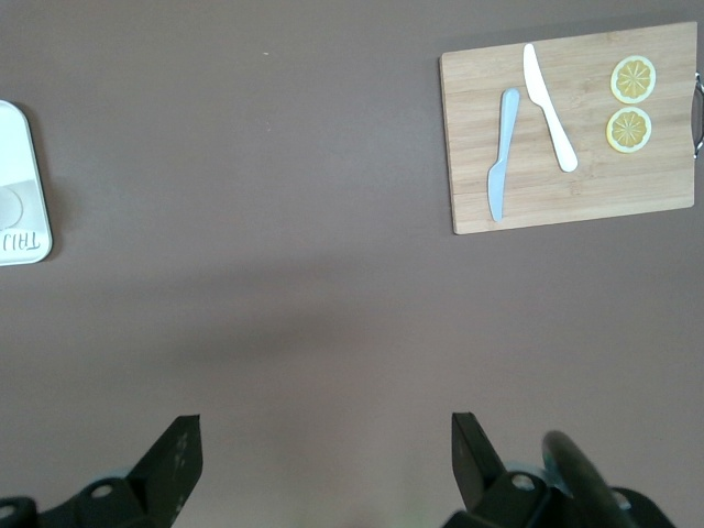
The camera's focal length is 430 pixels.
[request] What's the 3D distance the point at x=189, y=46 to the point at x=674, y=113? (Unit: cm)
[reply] Around 65.7 cm.
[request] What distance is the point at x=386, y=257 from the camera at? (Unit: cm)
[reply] Roughly 60.9 cm.
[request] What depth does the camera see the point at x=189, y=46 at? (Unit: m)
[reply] Looks like 0.564 m.
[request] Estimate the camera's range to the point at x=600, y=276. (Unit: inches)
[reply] Approximately 24.1 in.
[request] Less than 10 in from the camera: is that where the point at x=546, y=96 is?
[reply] No.
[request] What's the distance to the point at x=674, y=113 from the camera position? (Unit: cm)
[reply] 56.8 cm.
